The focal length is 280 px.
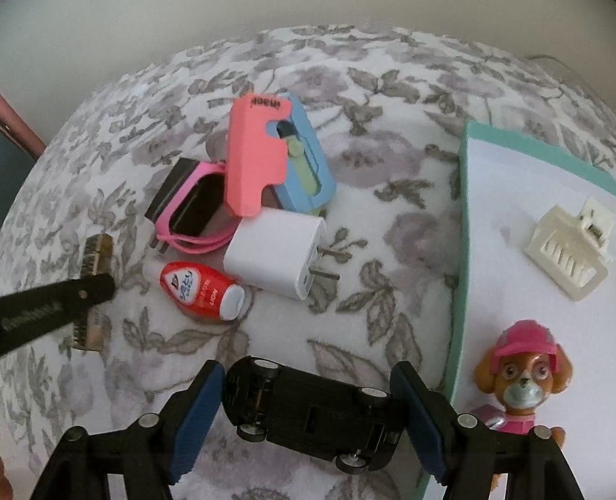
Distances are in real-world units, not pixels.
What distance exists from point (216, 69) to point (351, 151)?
269mm

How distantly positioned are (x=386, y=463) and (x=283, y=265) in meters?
0.10

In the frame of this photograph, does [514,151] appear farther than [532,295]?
Yes

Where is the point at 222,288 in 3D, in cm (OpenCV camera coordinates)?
(-4.4, 1.9, 14.1)

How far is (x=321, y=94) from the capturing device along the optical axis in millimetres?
231

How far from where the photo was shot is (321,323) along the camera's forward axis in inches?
5.64

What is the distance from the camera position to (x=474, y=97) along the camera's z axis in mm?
202

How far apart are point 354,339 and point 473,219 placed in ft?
0.33

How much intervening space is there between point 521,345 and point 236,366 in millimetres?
116

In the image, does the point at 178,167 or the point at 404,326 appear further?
the point at 178,167

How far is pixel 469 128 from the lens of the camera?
150mm

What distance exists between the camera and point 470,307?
128mm

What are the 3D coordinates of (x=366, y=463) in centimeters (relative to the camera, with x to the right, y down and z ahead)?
(2.1, 7.5, 7.8)

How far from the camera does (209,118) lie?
0.826 feet

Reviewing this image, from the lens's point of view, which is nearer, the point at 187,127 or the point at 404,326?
the point at 404,326

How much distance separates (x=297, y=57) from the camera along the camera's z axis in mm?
282

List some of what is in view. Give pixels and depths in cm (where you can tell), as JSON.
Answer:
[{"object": "black toy car", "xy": [311, 413], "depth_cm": 8.8}, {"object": "cream hair clip", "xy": [568, 248]}]

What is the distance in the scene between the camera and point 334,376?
0.427 feet
